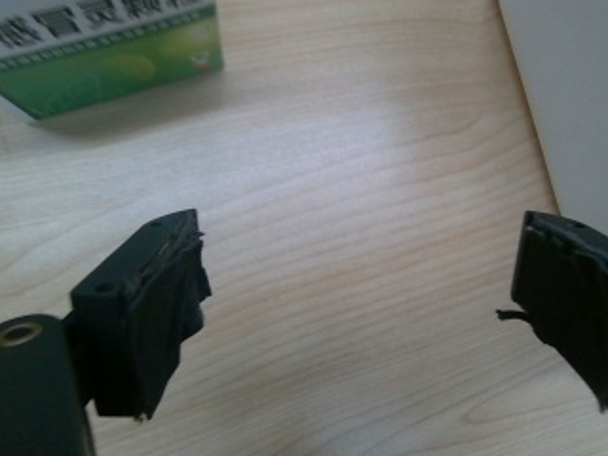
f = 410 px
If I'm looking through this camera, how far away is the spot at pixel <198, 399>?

About 0.169 m

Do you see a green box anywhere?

Yes

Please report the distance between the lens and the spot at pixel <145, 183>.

About 0.176 m

